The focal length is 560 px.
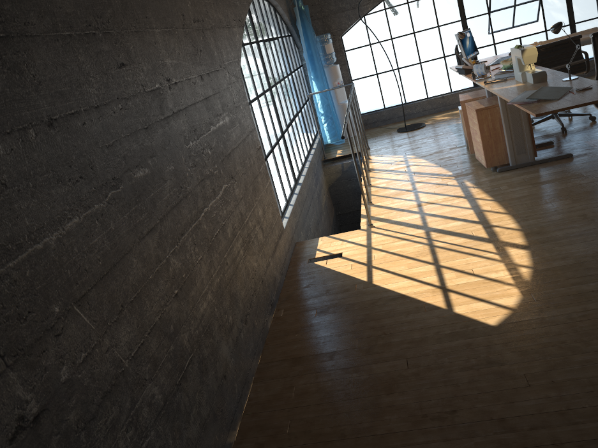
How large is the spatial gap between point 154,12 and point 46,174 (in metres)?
1.27

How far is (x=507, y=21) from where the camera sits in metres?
17.8

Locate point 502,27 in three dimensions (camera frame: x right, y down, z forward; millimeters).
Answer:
(6662, -6443, 18074)

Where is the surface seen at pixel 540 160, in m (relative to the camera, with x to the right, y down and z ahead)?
(2.01, -0.53, 4.69)

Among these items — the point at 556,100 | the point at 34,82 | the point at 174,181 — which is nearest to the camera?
the point at 34,82

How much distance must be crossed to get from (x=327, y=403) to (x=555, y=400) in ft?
2.94

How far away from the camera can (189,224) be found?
2.39 m

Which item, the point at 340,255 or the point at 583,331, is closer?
the point at 583,331

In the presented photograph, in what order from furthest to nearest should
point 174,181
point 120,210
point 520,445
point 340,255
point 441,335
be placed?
point 340,255
point 441,335
point 174,181
point 520,445
point 120,210

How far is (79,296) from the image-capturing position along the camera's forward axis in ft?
5.03

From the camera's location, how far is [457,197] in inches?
176

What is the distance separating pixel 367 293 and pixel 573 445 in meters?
1.51

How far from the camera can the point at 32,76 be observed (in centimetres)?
150

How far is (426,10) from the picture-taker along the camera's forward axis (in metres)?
20.5

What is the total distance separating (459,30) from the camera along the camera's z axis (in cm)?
1908

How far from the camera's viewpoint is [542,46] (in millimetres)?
5180

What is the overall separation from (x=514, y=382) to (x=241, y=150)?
197cm

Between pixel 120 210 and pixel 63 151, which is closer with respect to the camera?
pixel 63 151

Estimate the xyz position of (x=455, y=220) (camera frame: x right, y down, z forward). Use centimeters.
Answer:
(111, -3, 403)

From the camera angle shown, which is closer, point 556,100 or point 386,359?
point 386,359

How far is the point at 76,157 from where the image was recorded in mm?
1638

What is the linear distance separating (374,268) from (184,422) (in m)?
1.89

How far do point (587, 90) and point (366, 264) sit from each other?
1.75 metres
